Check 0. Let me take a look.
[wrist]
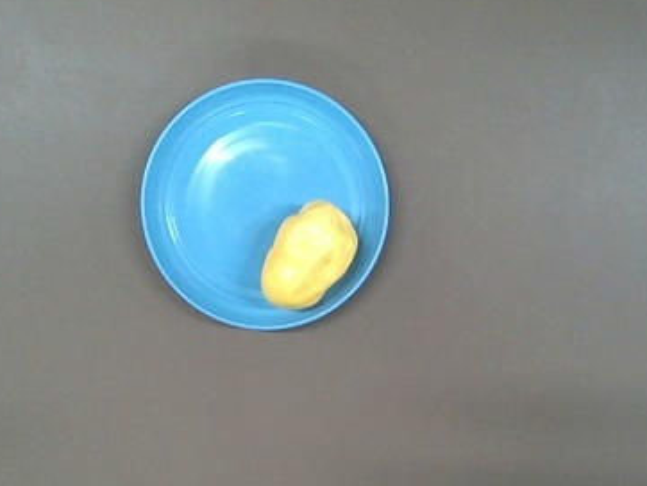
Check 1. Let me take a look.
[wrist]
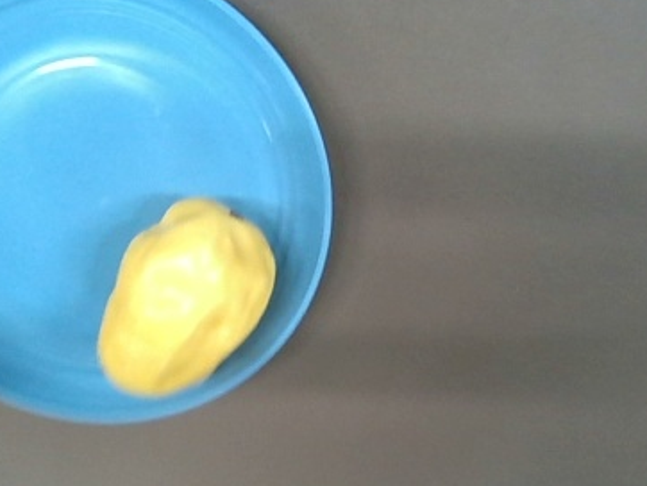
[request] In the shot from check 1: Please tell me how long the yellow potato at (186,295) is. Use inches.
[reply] 3.4in.
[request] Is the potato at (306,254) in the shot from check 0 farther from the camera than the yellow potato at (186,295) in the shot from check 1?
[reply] Yes.
